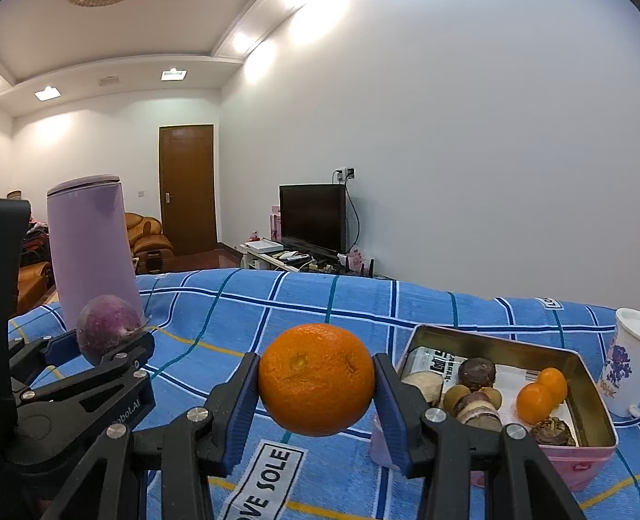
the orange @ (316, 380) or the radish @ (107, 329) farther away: The radish
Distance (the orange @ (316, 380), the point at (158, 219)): 180 inches
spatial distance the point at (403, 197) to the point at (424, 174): 8 inches
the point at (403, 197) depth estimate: 60 inches
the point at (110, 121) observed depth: 120 inches
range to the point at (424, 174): 55 inches
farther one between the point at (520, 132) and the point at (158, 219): The point at (158, 219)
